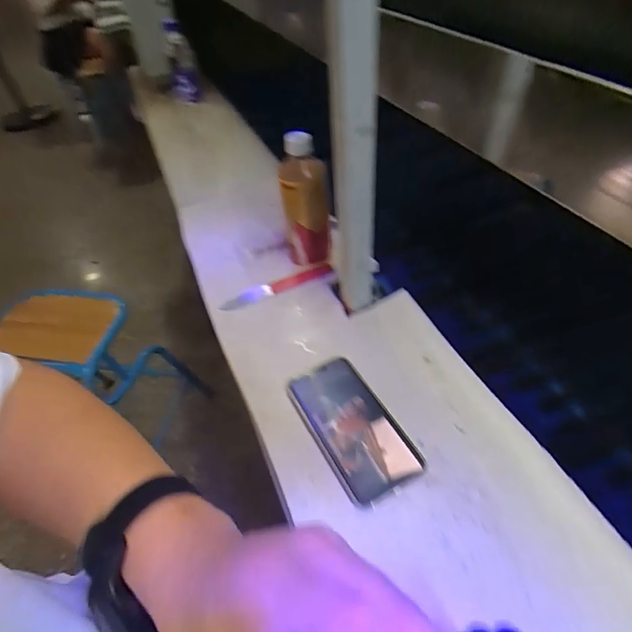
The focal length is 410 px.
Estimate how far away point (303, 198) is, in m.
0.559
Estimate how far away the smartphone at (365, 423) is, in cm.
44.1
